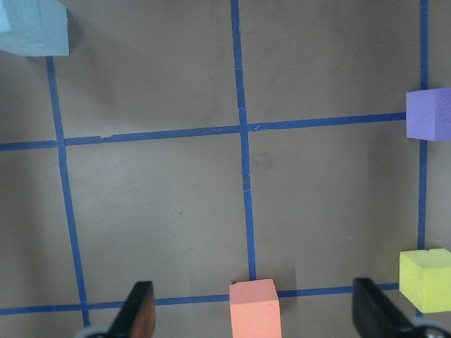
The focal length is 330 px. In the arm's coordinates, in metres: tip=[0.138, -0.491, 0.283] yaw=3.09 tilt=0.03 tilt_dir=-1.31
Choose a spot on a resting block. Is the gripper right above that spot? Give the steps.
Resting block: pixel (425, 270)
Going straight down, the gripper lands at: (238, 193)
Error right in the picture ≈ 0.228 m
Error up in the picture ≈ -0.092 m
Picture right, in the arm's axes = (cos(yaw), sin(yaw)) = (cos(3.09), sin(3.09)) = (-0.999, 0.052)
Picture up, in the arm's axes = (-sin(yaw), cos(yaw)) = (-0.052, -0.999)
Move = error right × picture right + error up × picture up = 0.228 × (-0.999, 0.052) + (-0.092) × (-0.052, -0.999) = (-0.223, 0.104) m
Target = tip + move = (0.138, -0.491) + (-0.223, 0.104) = (-0.085, -0.387) m
Distance to move = √((-0.223)² + 0.104²) = 0.246 m
Lined up (within 0.02 m)? 0.246 ≥ 0.02, so no
